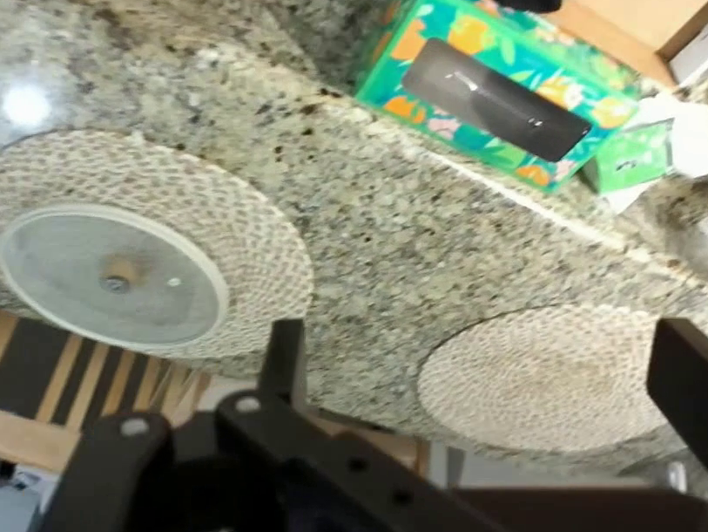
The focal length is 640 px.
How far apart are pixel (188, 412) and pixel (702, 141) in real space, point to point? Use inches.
34.8 inches
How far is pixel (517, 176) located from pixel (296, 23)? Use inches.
10.2 inches
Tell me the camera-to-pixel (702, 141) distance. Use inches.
26.5 inches
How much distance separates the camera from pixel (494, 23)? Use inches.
20.3 inches
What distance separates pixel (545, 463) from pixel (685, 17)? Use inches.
29.3 inches
